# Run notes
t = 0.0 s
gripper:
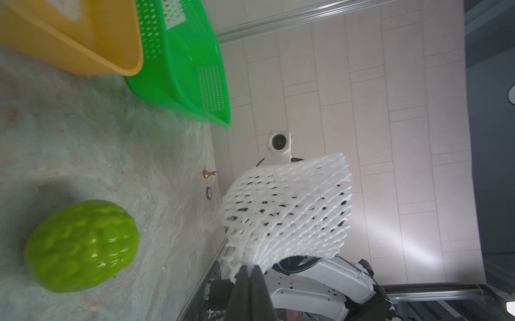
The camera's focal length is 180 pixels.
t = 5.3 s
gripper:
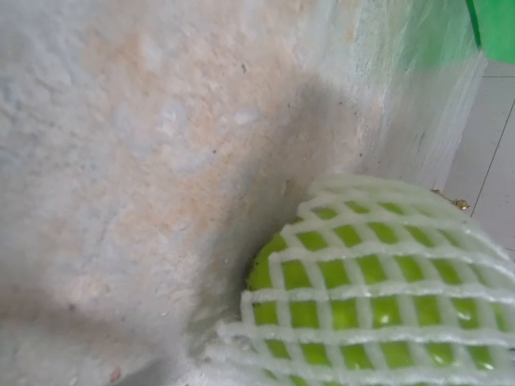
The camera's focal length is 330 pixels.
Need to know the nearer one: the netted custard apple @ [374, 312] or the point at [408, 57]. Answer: the netted custard apple @ [374, 312]
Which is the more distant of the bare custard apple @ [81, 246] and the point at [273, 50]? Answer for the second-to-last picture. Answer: the point at [273, 50]
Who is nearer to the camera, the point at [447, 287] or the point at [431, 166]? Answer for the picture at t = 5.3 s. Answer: the point at [447, 287]
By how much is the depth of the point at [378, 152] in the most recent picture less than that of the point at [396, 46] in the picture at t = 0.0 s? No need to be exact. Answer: 40cm
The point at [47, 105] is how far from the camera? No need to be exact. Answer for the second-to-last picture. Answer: approx. 18cm
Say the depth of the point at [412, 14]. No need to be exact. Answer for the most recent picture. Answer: approx. 19cm
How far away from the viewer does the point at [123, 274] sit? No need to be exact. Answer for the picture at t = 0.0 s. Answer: approx. 23cm
